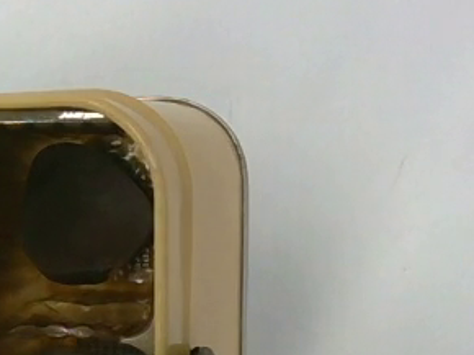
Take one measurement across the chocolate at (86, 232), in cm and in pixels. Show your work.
Actual size: about 3.3 cm
Edges: (84, 283), (91, 146)
Apparent size = sqrt((91 - 84)^2 + (283 - 146)^2) = 137 px
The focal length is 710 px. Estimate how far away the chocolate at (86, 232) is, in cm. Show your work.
Distance from the camera = focal length * actual size / apparent size = 710 * 3.3 / 137 = 17.1 cm
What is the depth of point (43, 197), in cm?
17.4
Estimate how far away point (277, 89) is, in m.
0.348
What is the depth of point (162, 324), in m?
0.127
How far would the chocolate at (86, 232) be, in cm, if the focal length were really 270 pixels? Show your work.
Distance from the camera = focal length * actual size / apparent size = 270 * 3.3 / 137 = 6.5 cm
